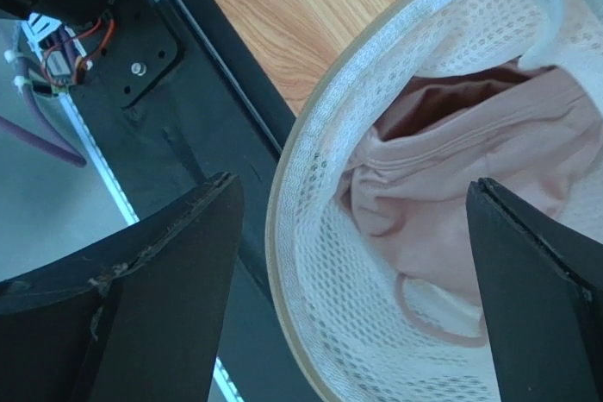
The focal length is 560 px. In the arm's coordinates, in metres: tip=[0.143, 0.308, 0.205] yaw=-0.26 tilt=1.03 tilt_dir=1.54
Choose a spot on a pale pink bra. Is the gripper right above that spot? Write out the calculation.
Pale pink bra: at (500, 123)
Going straight down, the gripper lands at: (471, 186)
Error right in the image ≈ 0.025 m
Error up in the image ≈ 0.030 m
Image right, in the arm's axes = (cos(yaw), sin(yaw)) = (cos(-0.26), sin(-0.26)) = (0.966, -0.257)
Image up, in the arm's axes = (-sin(yaw), cos(yaw)) = (0.257, 0.966)
Move = error right × image right + error up × image up = 0.025 × (0.966, -0.257) + 0.030 × (0.257, 0.966) = (0.032, 0.023) m
Goal = tip + move = (0.143, 0.308) + (0.032, 0.023) = (0.175, 0.331) m
Length of the move = √(0.032² + 0.023²) = 0.039 m
Lined up (within 0.02 m)? 0.039 ≥ 0.02, so no
